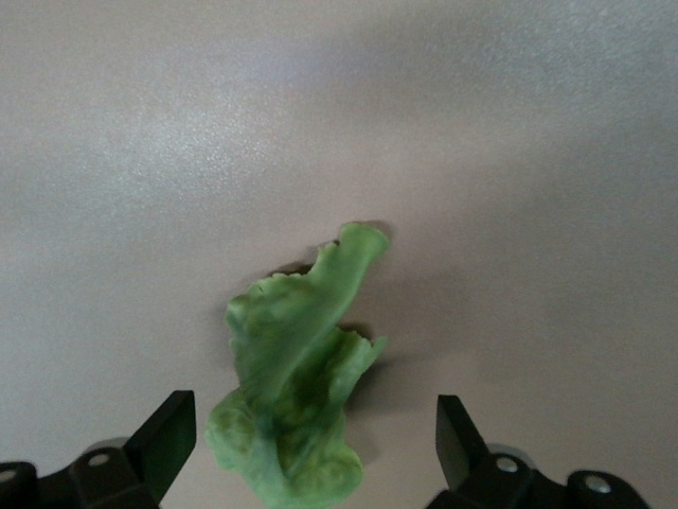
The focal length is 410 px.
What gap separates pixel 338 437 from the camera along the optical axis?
17.0 centimetres

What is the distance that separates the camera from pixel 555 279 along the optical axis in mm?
159

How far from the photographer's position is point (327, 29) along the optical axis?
0.442 ft

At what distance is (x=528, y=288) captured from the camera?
0.161 metres

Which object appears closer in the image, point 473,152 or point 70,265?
point 473,152

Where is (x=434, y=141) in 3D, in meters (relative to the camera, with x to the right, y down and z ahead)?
(0.033, -0.041, 0.145)

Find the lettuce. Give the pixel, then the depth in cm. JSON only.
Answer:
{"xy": [298, 382], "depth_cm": 15.2}

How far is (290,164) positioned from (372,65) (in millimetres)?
44

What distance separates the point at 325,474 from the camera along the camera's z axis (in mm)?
165

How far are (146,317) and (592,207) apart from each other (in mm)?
182

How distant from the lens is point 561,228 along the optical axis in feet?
0.499

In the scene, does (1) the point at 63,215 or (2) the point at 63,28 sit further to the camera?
(1) the point at 63,215

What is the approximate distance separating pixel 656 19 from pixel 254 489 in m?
0.212

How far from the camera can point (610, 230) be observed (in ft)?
0.497

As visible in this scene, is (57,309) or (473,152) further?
(57,309)

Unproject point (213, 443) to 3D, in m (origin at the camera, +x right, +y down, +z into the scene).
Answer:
(-0.052, 0.074, 0.165)

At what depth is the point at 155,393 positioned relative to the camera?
188 mm

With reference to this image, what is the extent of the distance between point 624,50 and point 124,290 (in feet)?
0.667
